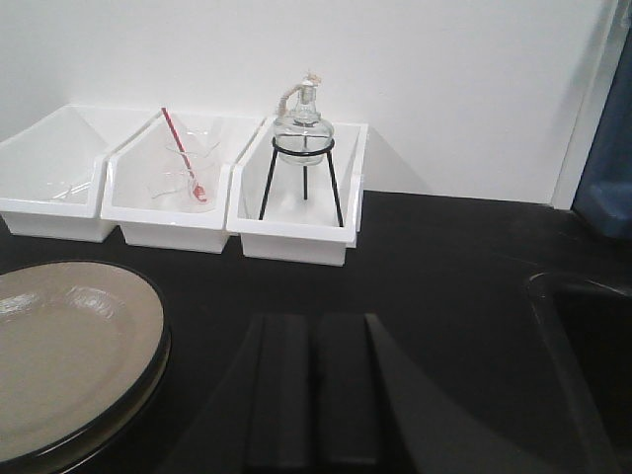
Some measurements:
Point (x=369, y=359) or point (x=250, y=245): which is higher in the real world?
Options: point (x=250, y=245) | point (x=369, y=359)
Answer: point (x=369, y=359)
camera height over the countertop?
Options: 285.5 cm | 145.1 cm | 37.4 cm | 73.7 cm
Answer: 37.4 cm
